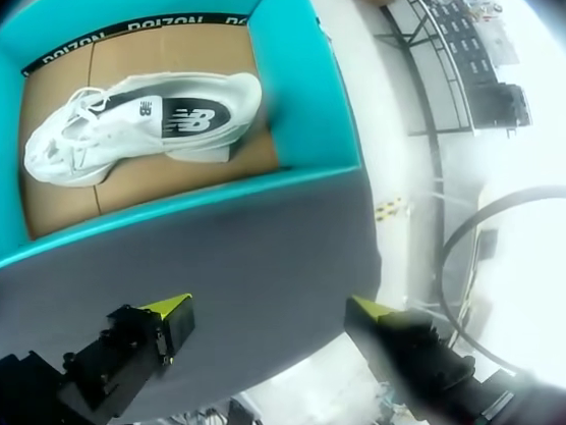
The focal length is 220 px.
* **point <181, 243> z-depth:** 25.8 centimetres
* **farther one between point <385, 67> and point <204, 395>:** Point <385, 67>
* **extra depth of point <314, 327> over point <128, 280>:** 16.2 centimetres
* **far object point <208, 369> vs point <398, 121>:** Point <398, 121>
